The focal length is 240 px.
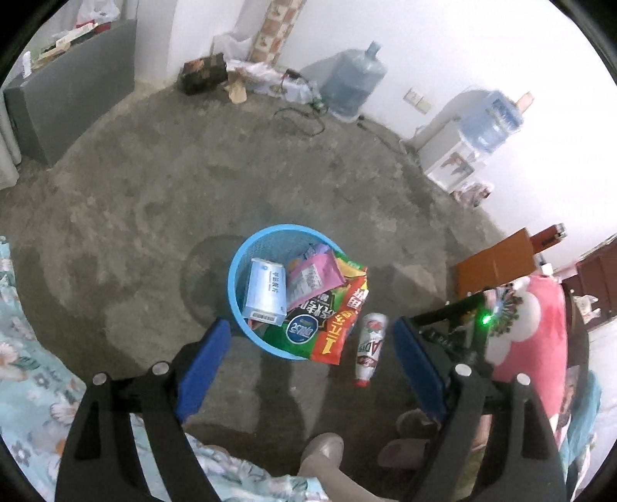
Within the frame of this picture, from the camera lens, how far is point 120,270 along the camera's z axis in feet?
1.545

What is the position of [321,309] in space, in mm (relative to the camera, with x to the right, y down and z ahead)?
(22, 85, 398)

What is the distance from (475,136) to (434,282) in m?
0.852

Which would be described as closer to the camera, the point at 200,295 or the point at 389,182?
the point at 200,295

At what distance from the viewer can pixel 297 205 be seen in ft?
2.497

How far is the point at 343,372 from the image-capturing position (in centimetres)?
61.6

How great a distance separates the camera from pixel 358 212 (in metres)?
0.860

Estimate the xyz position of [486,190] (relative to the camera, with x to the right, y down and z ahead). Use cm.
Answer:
(123.9, -47.8, 126.3)

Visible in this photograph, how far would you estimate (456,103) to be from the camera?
0.969 meters

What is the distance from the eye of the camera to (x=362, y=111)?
1.213m

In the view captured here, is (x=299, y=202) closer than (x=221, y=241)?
No

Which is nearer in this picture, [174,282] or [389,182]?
[174,282]

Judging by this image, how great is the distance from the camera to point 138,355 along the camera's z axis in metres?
0.422

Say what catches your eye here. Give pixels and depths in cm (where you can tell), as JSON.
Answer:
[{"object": "pale box", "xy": [266, 293], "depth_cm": 41.8}, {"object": "concrete floor", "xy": [192, 185], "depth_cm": 63.9}, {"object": "blue basket", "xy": [246, 247], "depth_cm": 41.8}, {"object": "white bottle", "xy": [370, 347]}]

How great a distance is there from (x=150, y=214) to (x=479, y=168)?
1591 mm

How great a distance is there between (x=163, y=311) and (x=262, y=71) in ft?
3.601

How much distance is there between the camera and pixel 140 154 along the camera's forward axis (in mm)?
595

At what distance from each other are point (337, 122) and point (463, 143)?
2.296 feet
